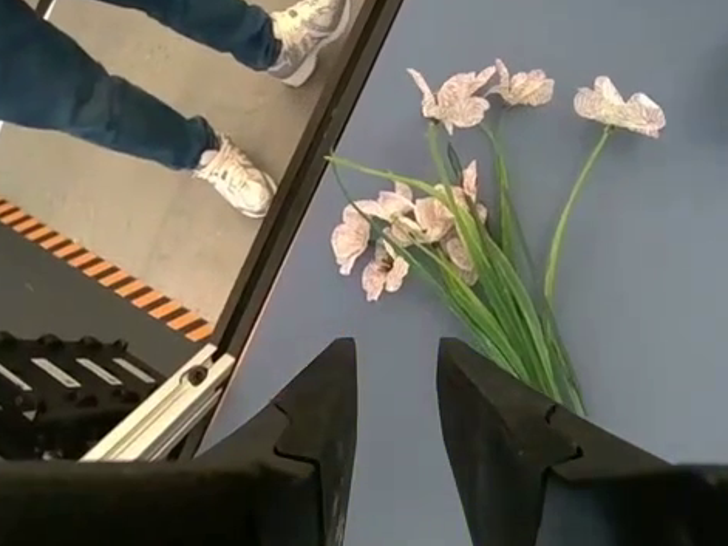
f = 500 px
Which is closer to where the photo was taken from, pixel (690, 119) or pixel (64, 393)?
pixel (690, 119)
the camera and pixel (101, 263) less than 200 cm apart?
yes
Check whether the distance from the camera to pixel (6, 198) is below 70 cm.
no
